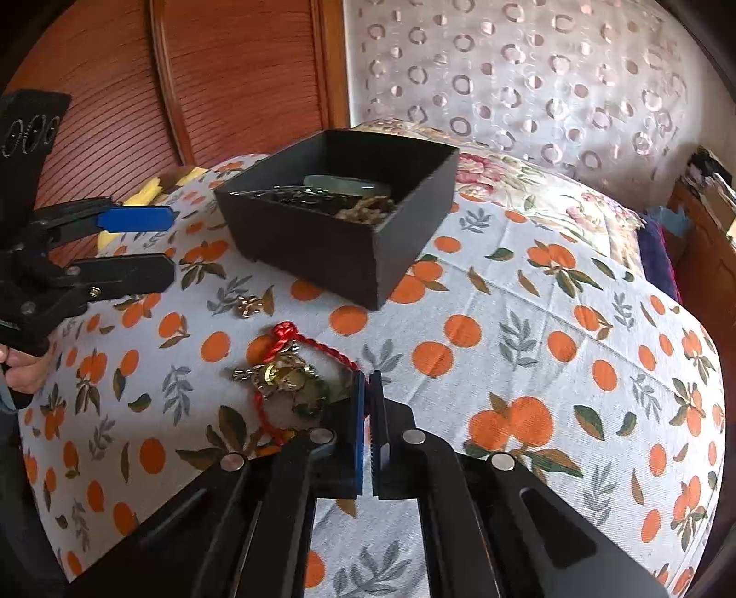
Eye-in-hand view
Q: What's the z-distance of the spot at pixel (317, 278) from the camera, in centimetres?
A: about 16.5 centimetres
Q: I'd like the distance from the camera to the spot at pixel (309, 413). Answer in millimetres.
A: about 123 millimetres
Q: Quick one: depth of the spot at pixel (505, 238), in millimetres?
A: about 194 millimetres
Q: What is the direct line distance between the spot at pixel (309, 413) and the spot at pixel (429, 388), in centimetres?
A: about 5.7 centimetres
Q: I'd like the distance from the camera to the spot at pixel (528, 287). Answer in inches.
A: about 6.4 inches
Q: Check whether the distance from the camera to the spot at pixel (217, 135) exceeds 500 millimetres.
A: yes
